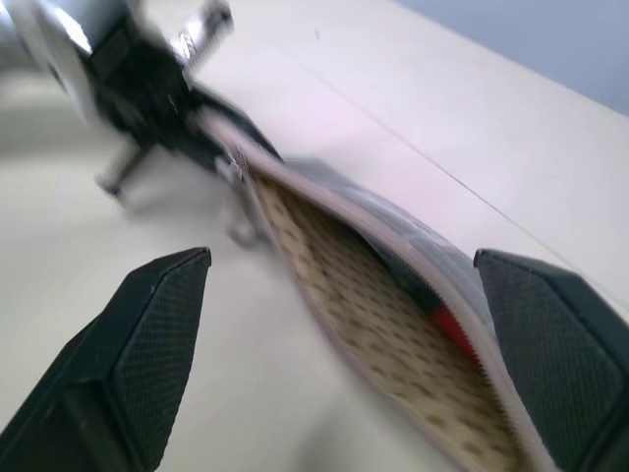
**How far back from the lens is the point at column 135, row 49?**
0.178 metres

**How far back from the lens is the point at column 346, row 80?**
0.454 metres

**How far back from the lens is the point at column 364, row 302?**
0.184 metres

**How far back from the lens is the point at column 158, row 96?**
0.185 metres

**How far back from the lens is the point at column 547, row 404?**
0.071 metres

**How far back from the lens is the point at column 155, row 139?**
0.205 metres

